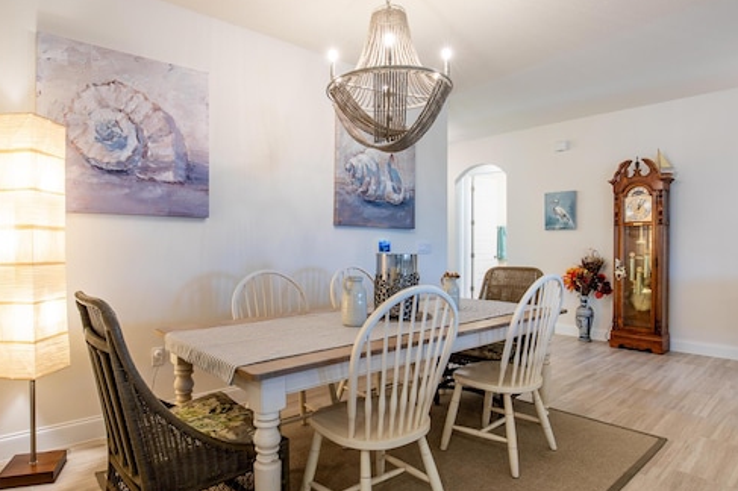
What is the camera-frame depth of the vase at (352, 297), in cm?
207.4
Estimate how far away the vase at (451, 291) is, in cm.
242.4
